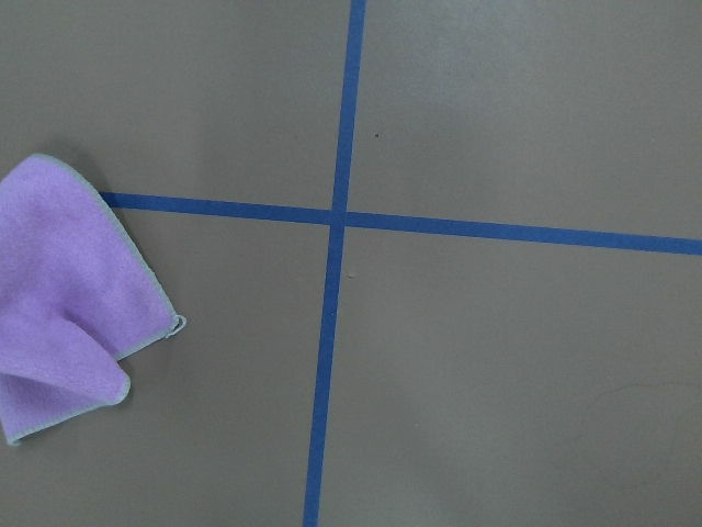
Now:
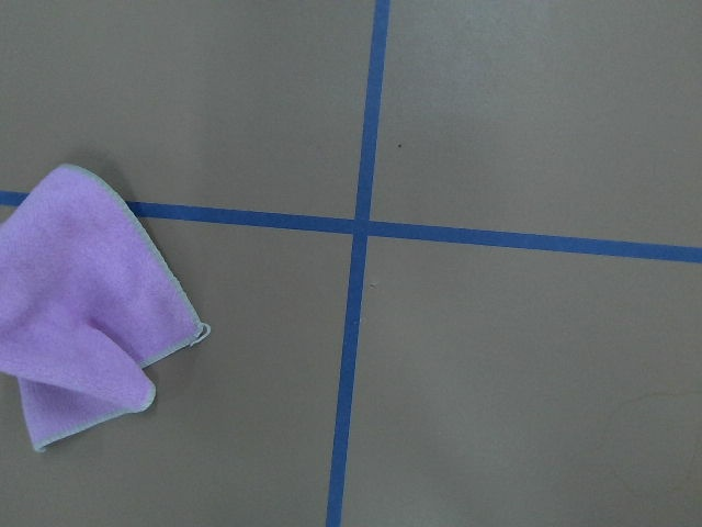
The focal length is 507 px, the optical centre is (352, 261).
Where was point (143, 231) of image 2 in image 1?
[116, 221]
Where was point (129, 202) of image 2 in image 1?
[103, 193]
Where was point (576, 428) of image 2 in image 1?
[554, 420]
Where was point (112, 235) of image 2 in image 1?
[85, 226]
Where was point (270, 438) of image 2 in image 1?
[246, 431]
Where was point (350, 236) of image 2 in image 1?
[327, 227]
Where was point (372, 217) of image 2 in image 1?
[349, 208]
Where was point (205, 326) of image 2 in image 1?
[181, 318]
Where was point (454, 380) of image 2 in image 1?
[432, 372]
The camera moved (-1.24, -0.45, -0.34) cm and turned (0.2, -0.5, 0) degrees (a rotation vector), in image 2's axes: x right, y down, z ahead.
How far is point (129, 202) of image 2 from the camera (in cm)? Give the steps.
Match in image 1: (103, 193)
Lens distortion: small
With the camera's turn undone = (103, 193) rotated by (-0.2, 0.5, 0) degrees = (109, 195)
Shift in x = 109 - 129 = -20 px
Pixels from centre = 109 - 352 = -243 px
Depth = (focal length · move right - pixels from centre · move ahead) / shift = (507 · (-1.24) - (-243) · (-0.34)) / (-20) = (-628.68 - 82.62) / (-20) = -711.3 / (-20) = 35.6 cm
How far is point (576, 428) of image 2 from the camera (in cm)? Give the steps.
Match in image 1: (554, 420)
Lens distortion: small
With the camera's turn undone = (554, 420) rotated by (-0.2, 0.5, 0) degrees = (559, 423)
Shift in x = 559 - 576 = -17 px
Pixels from centre = 559 - 352 = 207 px
Depth = (focal length · move right - pixels from centre · move ahead) / shift = (507 · (-1.24) - 207 · (-0.34)) / (-17) = (-628.68 - (-70.38)) / (-17) = -558.3 / (-17) = 32.8 cm
